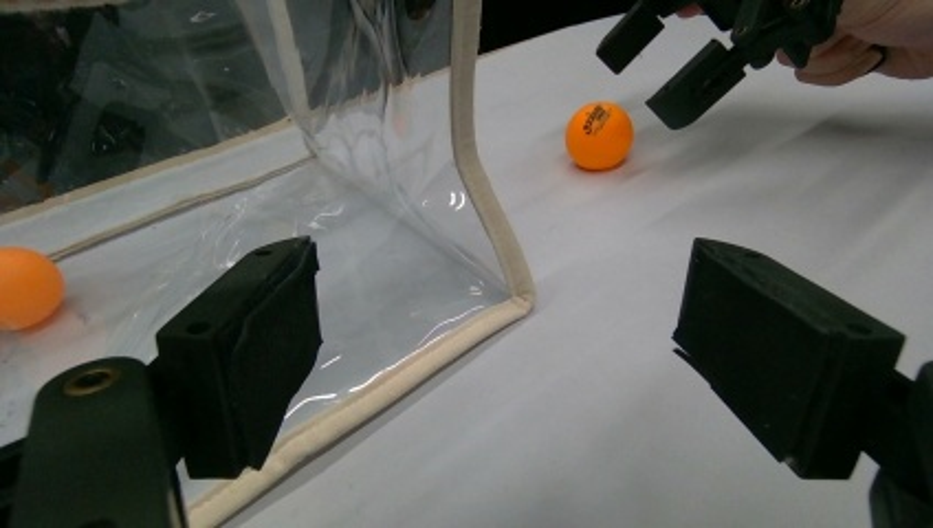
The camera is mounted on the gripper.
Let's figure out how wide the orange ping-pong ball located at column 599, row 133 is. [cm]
roughly 3.8 cm
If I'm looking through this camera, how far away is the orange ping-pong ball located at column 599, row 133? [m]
roughly 0.276 m
